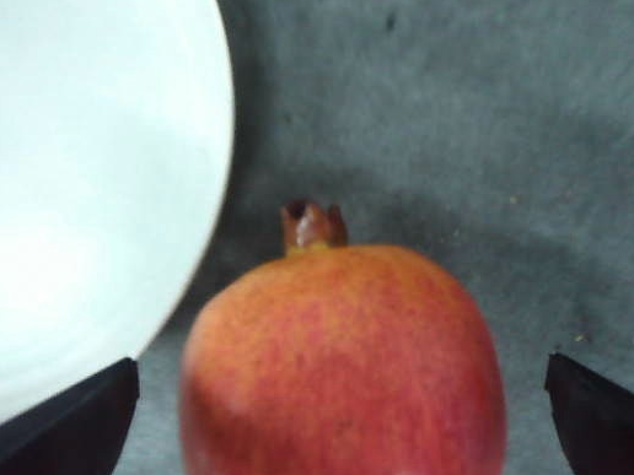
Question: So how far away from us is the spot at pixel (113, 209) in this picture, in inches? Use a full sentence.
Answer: The camera is separated from the spot at pixel (113, 209) by 7.0 inches.

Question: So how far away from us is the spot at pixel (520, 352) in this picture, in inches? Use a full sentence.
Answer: The camera is separated from the spot at pixel (520, 352) by 6.5 inches.

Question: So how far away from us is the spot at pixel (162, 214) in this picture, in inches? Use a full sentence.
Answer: The camera is separated from the spot at pixel (162, 214) by 6.7 inches.

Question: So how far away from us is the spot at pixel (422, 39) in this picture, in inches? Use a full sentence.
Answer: The camera is separated from the spot at pixel (422, 39) by 6.7 inches.

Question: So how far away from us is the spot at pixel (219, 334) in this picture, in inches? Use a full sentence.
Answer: The camera is separated from the spot at pixel (219, 334) by 4.5 inches.

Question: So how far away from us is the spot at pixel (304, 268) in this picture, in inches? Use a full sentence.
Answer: The camera is separated from the spot at pixel (304, 268) by 4.7 inches.

